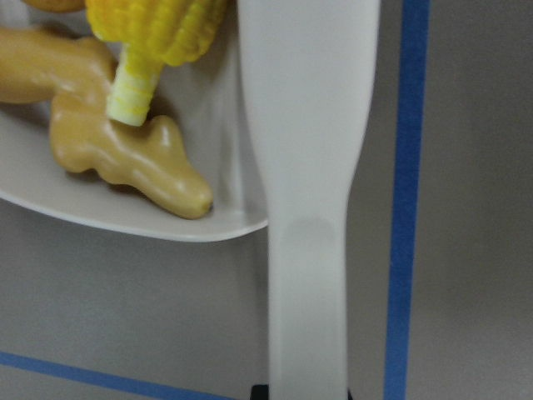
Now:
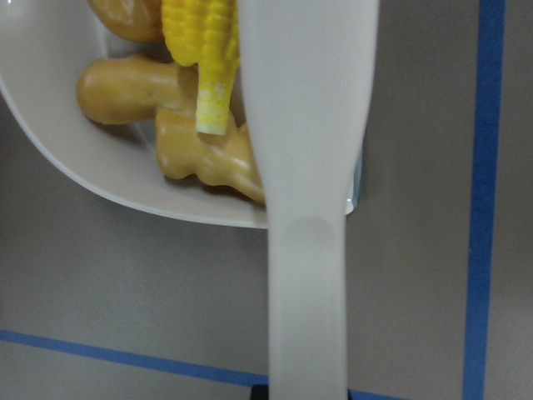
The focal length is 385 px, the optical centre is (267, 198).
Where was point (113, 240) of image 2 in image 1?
[20, 240]
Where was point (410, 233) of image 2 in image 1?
hidden
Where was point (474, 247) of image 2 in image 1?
[395, 258]
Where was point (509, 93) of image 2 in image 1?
[432, 94]
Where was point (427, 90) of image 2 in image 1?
hidden
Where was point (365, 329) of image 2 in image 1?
hidden
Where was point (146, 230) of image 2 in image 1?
[55, 230]
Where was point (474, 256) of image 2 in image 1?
[395, 268]
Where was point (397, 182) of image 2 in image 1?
hidden
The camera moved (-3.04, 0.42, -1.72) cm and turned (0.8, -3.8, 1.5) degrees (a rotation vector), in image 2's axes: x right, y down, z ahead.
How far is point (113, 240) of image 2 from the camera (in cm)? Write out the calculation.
In image 1: (20, 240)
Lens distortion: small
Without the rotation = (20, 240) rotated by (-0.8, 3.8, -1.5) degrees = (55, 250)
Parallax in x = 55 - 113 = -58 px
Pixels from centre = 55 - 267 = -212 px
Depth = (focal length * move right - pixels from centre * move ahead) / parallax = (385 * (-3.04) - (-212) * (-1.72)) / (-58) = (-1170.4 - 364.64) / (-58) = -1535.04 / (-58) = 26.5 cm
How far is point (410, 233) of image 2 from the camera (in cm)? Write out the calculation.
In image 1: hidden, so can't triangulate
Depth ≈ 19.4 cm
